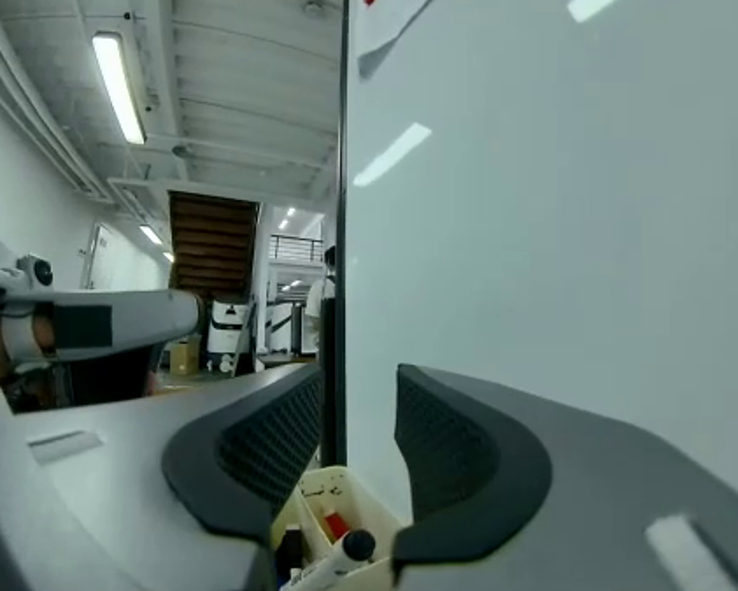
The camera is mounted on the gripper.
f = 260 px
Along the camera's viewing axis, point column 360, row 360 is 0.2 m out.
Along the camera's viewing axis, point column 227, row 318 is 2.8 m out.
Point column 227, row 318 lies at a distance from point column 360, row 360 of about 3.0 m.
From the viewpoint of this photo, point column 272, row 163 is 2.2 m away.
